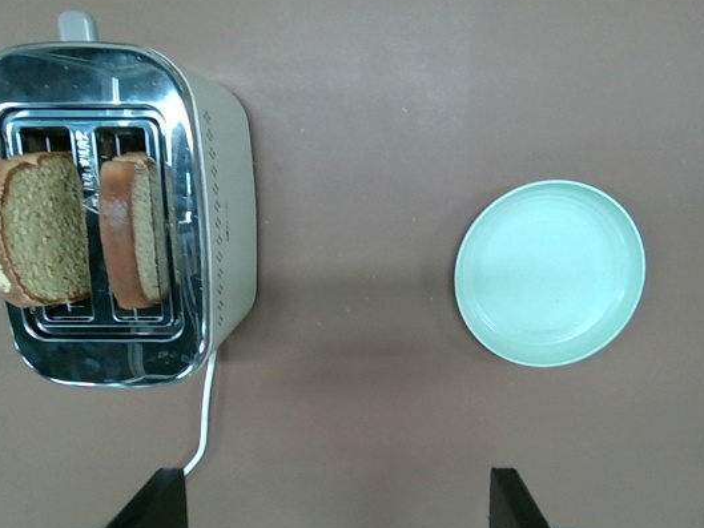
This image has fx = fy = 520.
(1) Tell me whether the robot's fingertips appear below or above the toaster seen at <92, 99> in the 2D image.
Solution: In the 2D image, the robot's fingertips are below the toaster seen at <92, 99>.
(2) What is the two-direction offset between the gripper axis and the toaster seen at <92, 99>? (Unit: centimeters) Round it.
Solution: It's 18cm to the left and 17cm up in the gripper's frame.
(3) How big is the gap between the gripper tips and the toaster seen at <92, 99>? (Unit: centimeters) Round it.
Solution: 31cm in a straight line.
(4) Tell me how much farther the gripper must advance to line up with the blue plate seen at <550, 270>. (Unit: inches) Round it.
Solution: 15in.
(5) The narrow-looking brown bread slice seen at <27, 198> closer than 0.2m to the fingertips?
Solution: no
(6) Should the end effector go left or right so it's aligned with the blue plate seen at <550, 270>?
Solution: Confirmed: right.
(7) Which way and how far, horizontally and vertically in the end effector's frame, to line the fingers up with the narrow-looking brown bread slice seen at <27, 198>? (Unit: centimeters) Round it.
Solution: Go 22cm to the left and 10cm up.
